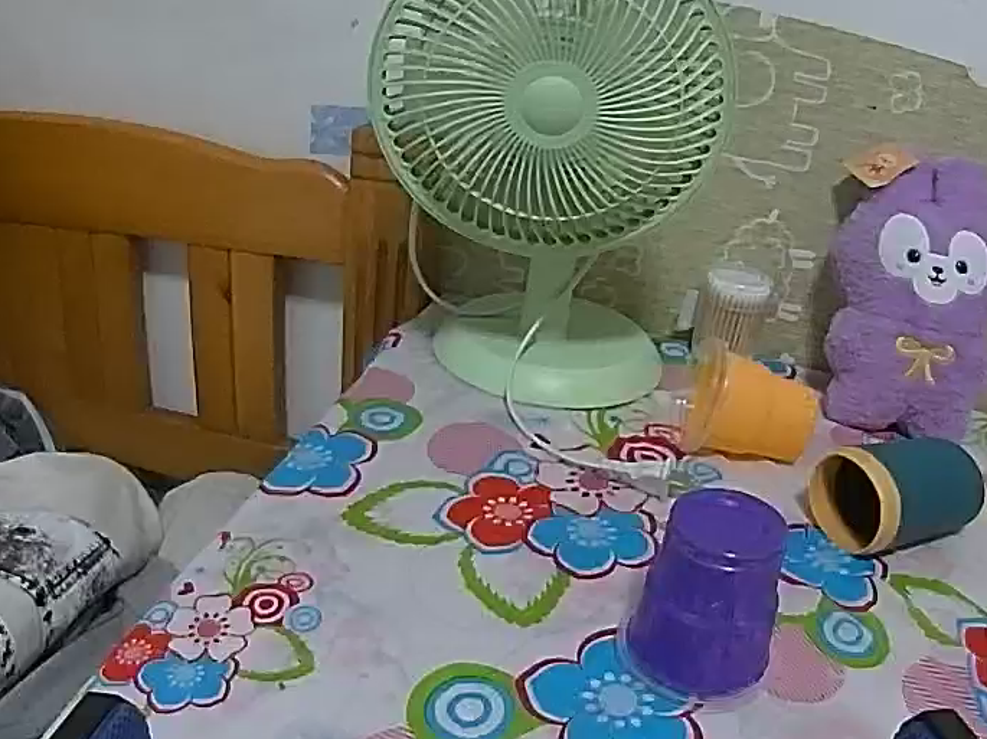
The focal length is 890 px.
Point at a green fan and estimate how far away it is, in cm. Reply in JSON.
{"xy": [551, 146], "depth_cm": 48.1}
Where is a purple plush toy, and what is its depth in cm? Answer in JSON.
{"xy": [921, 303], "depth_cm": 58.9}
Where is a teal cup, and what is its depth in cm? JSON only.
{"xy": [898, 497], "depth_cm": 46.6}
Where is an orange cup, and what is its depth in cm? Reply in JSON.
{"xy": [745, 404], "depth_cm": 54.2}
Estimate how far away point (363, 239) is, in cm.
71.9
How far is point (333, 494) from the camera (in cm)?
49.0
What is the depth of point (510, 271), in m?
0.746
